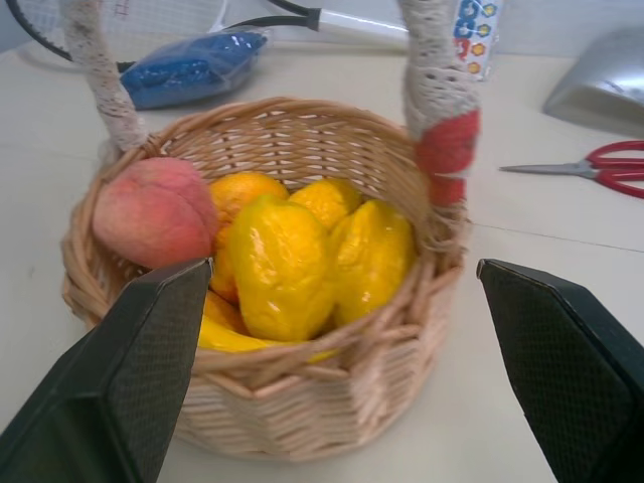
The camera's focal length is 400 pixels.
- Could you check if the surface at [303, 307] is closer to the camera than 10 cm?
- No
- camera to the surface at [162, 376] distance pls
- 6.9 cm
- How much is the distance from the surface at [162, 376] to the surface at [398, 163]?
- 21.8 cm
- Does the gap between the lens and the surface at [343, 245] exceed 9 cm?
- Yes
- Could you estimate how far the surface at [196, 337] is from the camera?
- 8.9 cm
